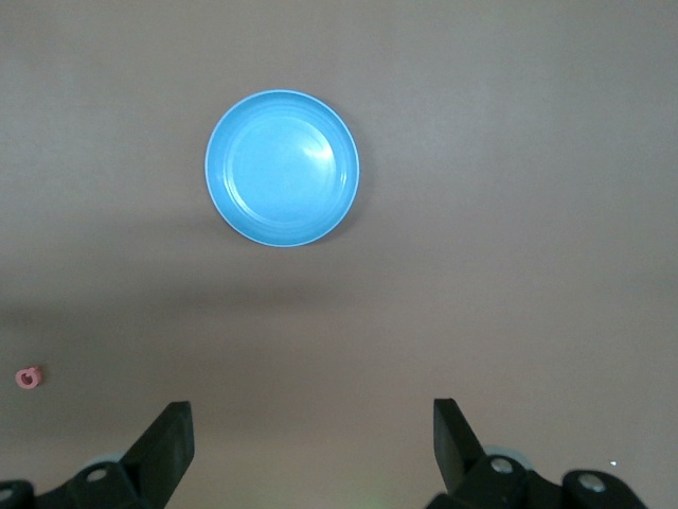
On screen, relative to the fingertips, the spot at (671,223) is higher.
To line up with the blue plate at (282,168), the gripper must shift left.
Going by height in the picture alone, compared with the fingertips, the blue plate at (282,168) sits higher.
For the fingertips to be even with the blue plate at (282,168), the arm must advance 39.4 cm.
